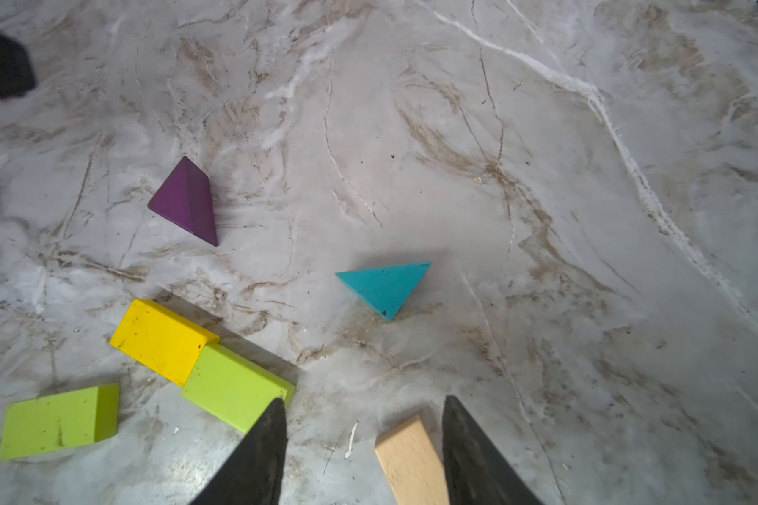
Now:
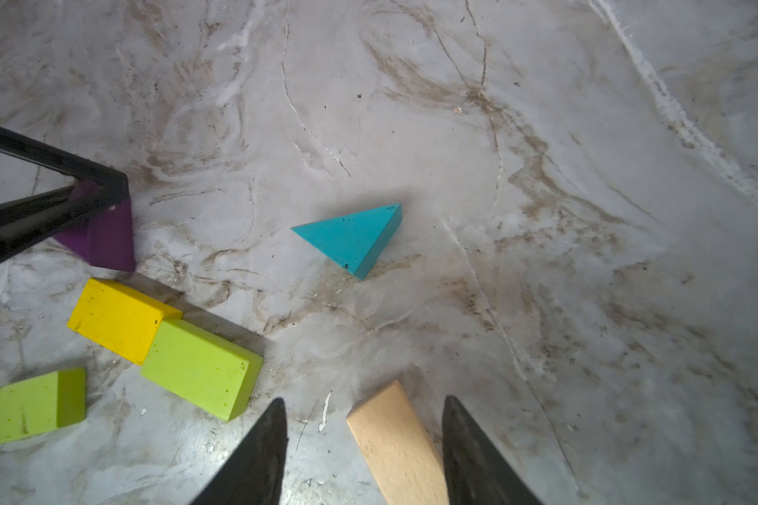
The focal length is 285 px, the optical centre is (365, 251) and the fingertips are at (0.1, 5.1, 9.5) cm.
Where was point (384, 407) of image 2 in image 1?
[409, 441]
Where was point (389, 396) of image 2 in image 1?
[414, 430]
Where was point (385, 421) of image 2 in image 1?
[410, 453]
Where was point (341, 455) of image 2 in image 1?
[365, 482]
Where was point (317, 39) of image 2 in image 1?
[356, 101]
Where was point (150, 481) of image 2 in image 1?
[179, 498]
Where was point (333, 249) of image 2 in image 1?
[373, 296]
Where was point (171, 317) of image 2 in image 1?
[213, 343]
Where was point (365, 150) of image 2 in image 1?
[396, 205]
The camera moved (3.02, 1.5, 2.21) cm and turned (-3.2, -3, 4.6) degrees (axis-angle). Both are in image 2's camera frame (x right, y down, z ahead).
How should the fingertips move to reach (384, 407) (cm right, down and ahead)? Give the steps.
Match in image 1: (409, 441)
Lens distortion: small
With the camera's turn undone = (409, 441) rotated by (3.2, 3, -4.6) degrees = (437, 416)
Shift in x = 437 - 384 = 53 px
Pixels from centre = 437 - 365 = 72 px
Depth = (focal length * move right - pixels from centre * move ahead) / shift = (285 * 3.02 - 72 * 2.21) / 53 = (860.7 - 159.12) / 53 = 701.58 / 53 = 13.2 cm
Right of the camera ~ 0.9 cm
Down from the camera ~ 6.8 cm
From the fingertips = (right, down, depth) - fingertips = (0.9, 6.8, 13.2) - (0.1, 5.1, 9.5) = (0.8, 1.7, 3.7) cm
Between the fingers? no
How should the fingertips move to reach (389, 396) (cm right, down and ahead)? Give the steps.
Match in image 1: (414, 430)
Lens distortion: small
With the camera's turn undone = (414, 430) rotated by (3.2, 3, -4.6) degrees = (441, 406)
Shift in x = 441 - 389 = 52 px
Pixels from centre = 441 - 365 = 76 px
Depth = (focal length * move right - pixels from centre * move ahead) / shift = (285 * 3.02 - 76 * 2.21) / 52 = (860.7 - 167.96) / 52 = 692.74 / 52 = 13.3 cm
Right of the camera ~ 1.1 cm
Down from the camera ~ 6.3 cm
From the fingertips = (right, down, depth) - fingertips = (1.1, 6.3, 13.3) - (0.1, 5.1, 9.5) = (1.0, 1.2, 3.8) cm
Between the fingers? no
